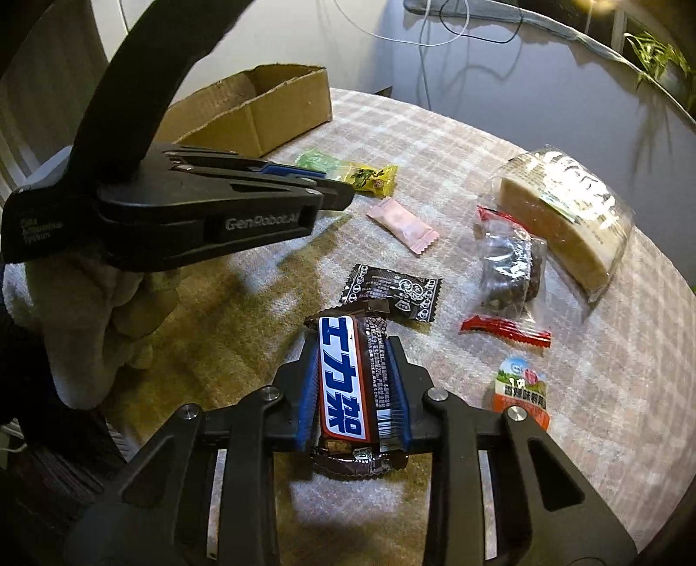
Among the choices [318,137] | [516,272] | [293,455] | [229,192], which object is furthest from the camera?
[318,137]

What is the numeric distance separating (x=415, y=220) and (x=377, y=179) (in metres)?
0.04

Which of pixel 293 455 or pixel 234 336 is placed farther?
pixel 234 336

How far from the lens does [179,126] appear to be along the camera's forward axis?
0.26 meters

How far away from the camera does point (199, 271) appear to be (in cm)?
16.3

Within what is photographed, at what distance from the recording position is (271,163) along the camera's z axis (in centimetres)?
14.7

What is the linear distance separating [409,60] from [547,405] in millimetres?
800

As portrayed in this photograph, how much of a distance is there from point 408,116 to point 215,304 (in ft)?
0.89

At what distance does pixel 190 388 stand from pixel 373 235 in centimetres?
14.5

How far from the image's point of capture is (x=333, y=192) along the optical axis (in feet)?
0.47

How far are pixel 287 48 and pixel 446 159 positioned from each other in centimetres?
39.8

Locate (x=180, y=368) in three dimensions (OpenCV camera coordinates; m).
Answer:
(-0.099, 0.055, 0.127)

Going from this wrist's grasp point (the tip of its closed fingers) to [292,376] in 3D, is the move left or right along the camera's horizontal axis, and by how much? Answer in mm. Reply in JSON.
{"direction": "left", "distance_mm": 21}

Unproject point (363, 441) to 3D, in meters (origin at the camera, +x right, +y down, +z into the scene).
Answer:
(0.005, 0.062, 0.087)

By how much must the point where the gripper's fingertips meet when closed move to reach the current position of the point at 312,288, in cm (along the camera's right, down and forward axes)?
(-2.2, -2.9, 2.2)

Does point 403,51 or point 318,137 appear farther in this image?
point 403,51

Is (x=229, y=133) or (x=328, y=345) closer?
(x=328, y=345)

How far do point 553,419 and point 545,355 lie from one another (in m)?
0.04

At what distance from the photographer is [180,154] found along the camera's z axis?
0.351 ft

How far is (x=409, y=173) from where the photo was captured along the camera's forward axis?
0.667 feet

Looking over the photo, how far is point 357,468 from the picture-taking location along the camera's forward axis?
3.35 inches

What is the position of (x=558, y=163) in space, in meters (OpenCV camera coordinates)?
(0.167, -0.089, 0.151)

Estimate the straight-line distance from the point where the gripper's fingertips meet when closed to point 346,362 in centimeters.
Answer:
2.7

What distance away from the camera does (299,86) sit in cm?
20.4

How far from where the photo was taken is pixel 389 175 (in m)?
0.18

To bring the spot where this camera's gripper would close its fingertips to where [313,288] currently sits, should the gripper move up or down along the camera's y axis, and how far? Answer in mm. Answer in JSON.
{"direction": "up", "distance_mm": 29}

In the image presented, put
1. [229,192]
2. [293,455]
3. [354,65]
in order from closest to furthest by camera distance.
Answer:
[229,192], [293,455], [354,65]
